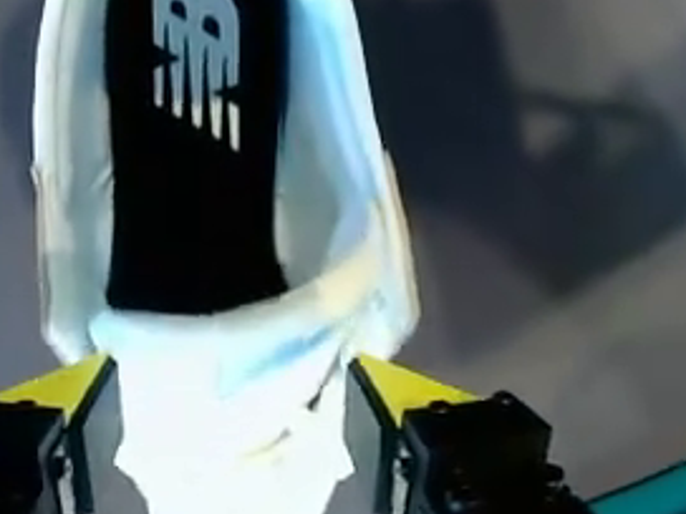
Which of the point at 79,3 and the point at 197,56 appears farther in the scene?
the point at 197,56

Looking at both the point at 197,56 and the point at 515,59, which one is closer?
the point at 197,56

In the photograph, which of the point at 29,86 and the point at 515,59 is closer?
the point at 29,86

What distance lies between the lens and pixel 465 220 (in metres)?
0.24

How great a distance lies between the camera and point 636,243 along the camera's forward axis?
27.2 cm

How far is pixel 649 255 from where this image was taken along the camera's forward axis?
278mm

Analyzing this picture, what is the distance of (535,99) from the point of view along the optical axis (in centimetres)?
23.1

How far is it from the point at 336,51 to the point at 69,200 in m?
0.08

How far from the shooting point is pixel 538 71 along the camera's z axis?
227 mm

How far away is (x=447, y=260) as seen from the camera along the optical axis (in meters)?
0.25

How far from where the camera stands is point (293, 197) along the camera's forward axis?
0.17m

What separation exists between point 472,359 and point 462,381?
0.01 m

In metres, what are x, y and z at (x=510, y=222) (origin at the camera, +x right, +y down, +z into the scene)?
(0.081, -0.014, 0.248)

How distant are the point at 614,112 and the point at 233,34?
0.645ft

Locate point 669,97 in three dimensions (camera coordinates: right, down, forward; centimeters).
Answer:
(18.7, -7.6, 24.9)

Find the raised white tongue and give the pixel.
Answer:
(228,447)

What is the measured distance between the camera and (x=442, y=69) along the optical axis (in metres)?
0.22

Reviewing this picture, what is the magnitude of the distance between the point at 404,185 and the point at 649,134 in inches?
5.80
